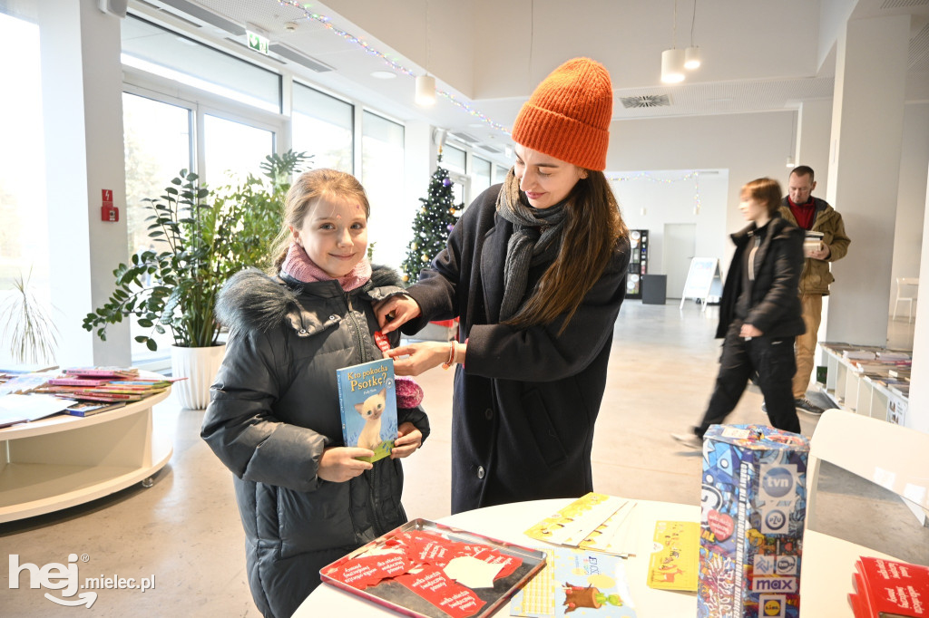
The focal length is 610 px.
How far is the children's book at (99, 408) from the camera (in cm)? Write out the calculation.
Endpoints: (69, 406), (124, 406)
Real span ≈ 26.1 cm
Span in the image = 124 - 69 = 55 px
Depth = focal length * real span / span in the image = 610 * 26.1 / 55 = 289.5 cm
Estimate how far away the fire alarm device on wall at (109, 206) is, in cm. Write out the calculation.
Endpoints: (110, 189), (109, 222)
Real span ≈ 25.3 cm
Span in the image = sqrt((110 - 109)^2 + (222 - 189)^2) = 33 px
Depth = focal length * real span / span in the image = 610 * 25.3 / 33 = 467.7 cm
